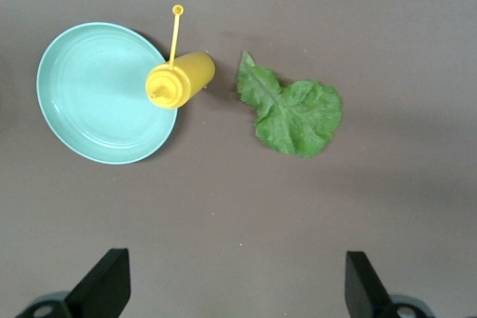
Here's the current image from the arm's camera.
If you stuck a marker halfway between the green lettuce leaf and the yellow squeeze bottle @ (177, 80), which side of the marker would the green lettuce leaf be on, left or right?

right

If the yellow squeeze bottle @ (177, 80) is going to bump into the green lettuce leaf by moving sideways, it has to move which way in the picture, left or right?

right

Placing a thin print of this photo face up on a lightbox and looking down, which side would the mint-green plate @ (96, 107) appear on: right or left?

left

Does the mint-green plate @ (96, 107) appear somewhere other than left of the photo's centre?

no

